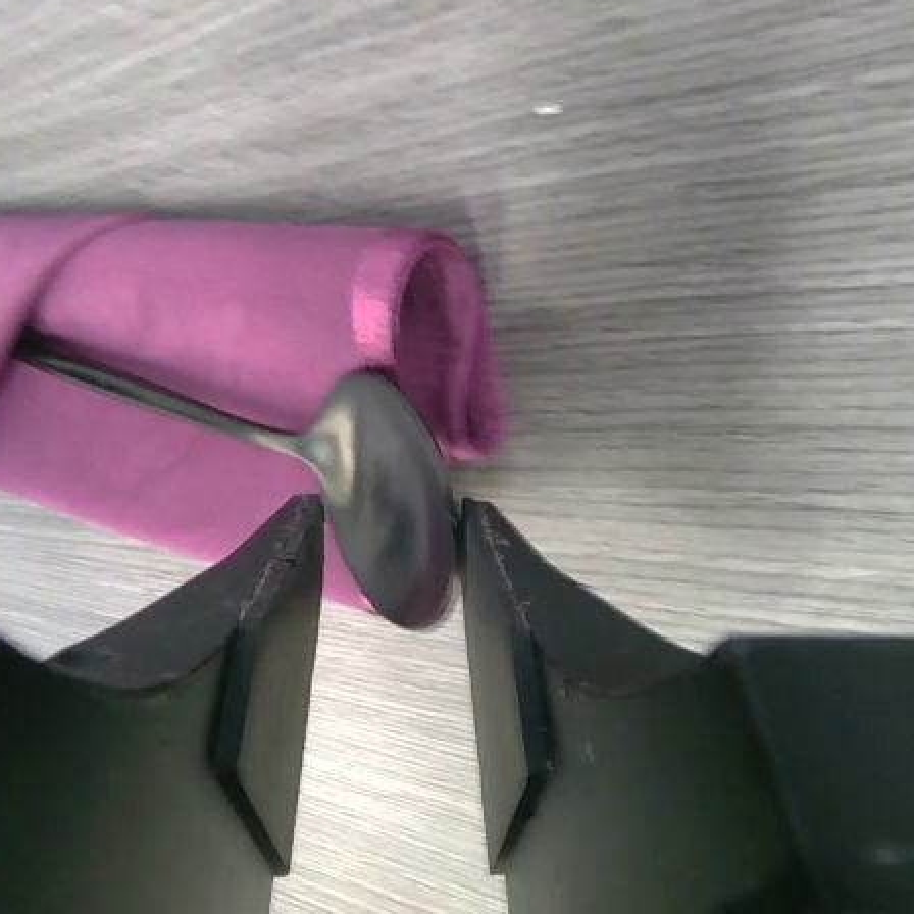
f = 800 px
How far do the arm's fingertips sit from the cloth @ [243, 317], in cm?
5.7 cm.
hand lined up w/ the thin glossy spoon to within 2 cm?
Yep.
How much does the wrist need to advance for the fingertips to be even with the thin glossy spoon, in cm?
0.9 cm.
